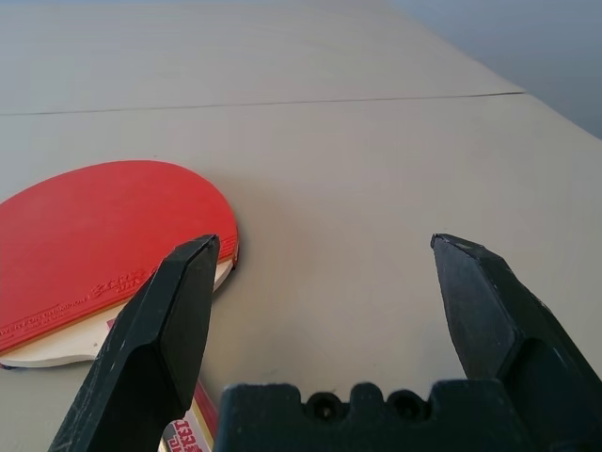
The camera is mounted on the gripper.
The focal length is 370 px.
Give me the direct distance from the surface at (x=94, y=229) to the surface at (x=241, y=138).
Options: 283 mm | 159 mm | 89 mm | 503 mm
159 mm

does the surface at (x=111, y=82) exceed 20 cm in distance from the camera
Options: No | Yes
Yes

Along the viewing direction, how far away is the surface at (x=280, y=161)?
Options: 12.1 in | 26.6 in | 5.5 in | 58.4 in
12.1 in

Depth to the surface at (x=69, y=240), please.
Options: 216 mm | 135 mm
216 mm

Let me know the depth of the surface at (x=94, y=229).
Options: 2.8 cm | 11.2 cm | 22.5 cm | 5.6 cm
22.5 cm

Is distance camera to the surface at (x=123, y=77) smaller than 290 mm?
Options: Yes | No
No

